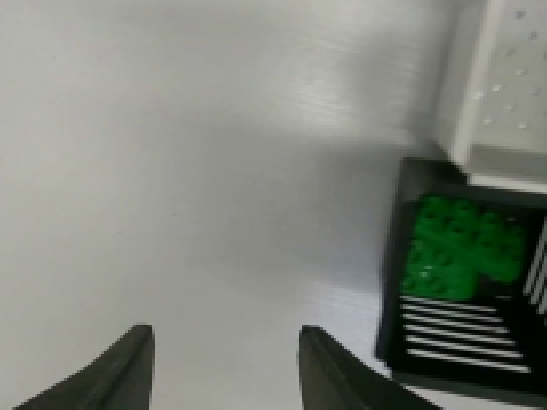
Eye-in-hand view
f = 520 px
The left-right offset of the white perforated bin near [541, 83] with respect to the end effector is 0.159 metres right.
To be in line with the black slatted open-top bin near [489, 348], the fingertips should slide 0.122 metres right.
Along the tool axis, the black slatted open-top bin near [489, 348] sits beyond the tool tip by 0.044 metres.
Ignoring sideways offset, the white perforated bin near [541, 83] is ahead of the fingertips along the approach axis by 0.154 metres.
